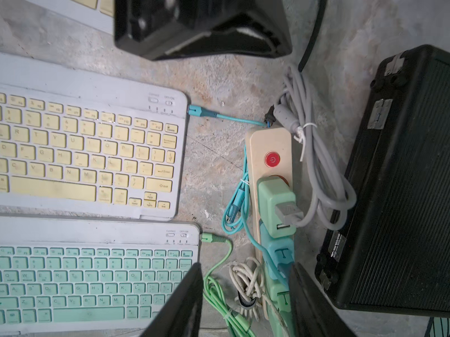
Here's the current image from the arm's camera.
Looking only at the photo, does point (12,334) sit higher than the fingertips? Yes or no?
No.

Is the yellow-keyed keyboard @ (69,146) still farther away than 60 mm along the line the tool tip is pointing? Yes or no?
Yes

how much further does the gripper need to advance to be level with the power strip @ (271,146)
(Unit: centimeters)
Around 13.3 cm forward.

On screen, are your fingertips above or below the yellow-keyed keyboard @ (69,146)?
The fingertips appear below the yellow-keyed keyboard @ (69,146) in the frame.

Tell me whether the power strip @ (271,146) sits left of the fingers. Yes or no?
No

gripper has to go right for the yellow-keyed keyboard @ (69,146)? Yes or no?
No

